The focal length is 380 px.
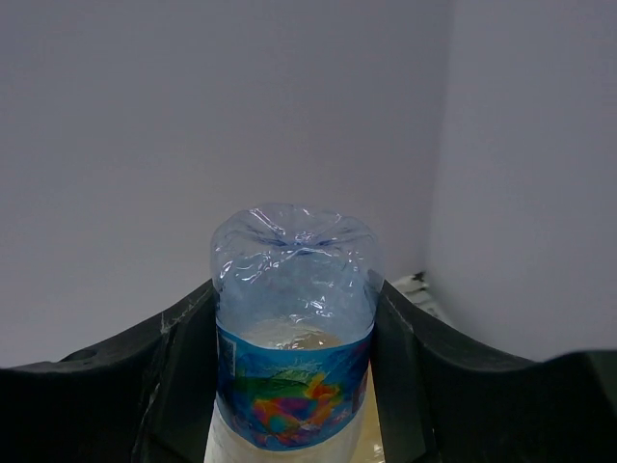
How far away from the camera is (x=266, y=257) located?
0.128 metres

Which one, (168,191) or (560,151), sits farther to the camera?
(168,191)

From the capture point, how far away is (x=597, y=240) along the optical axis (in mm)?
379

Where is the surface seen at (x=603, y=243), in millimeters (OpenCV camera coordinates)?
(290, 9, 374)

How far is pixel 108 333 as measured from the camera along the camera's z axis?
0.562 meters

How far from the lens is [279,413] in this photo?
109 millimetres

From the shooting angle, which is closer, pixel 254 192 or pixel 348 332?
pixel 348 332

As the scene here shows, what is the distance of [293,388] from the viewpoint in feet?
0.345

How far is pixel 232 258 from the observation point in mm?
132

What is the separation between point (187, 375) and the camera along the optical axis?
0.321 feet

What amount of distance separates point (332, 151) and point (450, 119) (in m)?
0.172

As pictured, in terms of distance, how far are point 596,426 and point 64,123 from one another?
449 millimetres

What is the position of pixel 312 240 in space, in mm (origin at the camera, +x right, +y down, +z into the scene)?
(1, 2, 134)

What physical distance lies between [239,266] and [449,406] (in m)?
0.084

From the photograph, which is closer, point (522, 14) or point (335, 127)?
point (522, 14)

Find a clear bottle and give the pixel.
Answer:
[294, 385]

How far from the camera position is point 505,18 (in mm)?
397

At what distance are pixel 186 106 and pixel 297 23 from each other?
142 millimetres
